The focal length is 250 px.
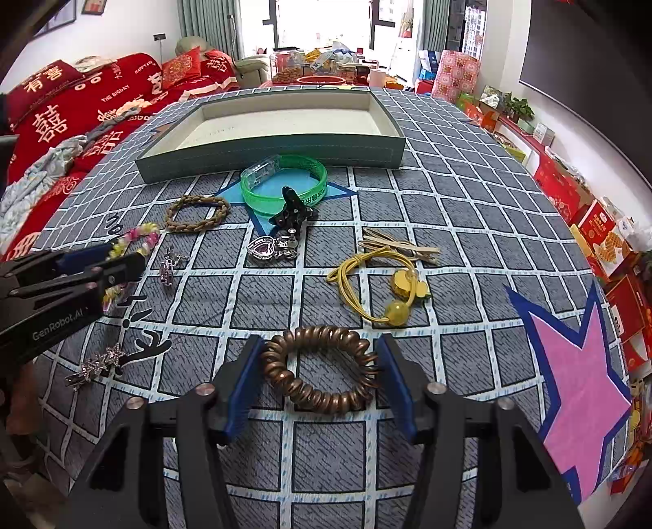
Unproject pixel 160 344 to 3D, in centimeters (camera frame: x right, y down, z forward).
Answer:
(-9.4, 3.9, 12.4)

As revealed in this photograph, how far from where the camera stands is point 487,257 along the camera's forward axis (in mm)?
161

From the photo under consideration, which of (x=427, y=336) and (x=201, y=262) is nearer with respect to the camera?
(x=427, y=336)

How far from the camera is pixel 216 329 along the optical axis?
0.13 meters

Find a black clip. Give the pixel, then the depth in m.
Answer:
(291,212), 0.164 m

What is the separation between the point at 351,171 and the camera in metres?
0.22

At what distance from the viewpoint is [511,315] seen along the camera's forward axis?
0.433ft

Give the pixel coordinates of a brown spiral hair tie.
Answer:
[320,372]

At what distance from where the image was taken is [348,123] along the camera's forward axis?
0.965ft

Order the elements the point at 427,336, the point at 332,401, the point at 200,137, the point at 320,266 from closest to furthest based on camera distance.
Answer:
1. the point at 332,401
2. the point at 427,336
3. the point at 320,266
4. the point at 200,137

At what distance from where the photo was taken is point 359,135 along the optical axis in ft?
0.65

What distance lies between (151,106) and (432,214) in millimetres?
1603

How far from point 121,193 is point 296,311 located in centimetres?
27.7

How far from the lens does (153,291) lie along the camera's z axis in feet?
0.48

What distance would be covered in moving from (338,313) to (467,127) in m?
0.44

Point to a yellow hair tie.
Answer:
[379, 285]

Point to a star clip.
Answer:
[96, 366]

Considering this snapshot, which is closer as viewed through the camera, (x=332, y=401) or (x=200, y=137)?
(x=332, y=401)

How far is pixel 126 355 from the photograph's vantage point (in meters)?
0.12

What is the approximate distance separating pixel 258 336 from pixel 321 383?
3.9cm

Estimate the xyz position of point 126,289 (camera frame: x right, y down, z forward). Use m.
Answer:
(-0.144, 0.008, 0.147)
